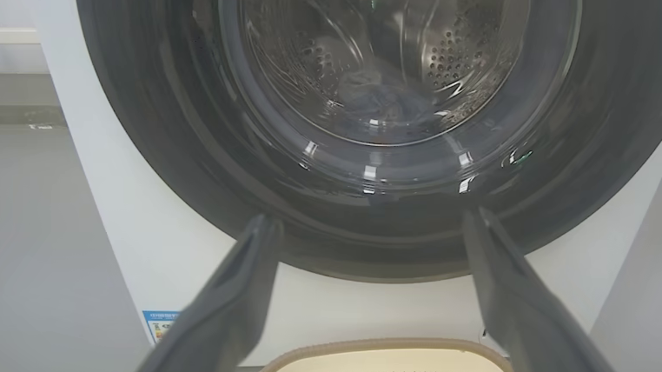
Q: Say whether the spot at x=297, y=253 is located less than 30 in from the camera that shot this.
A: yes
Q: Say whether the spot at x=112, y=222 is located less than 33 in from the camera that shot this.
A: yes
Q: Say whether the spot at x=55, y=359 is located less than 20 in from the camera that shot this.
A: no
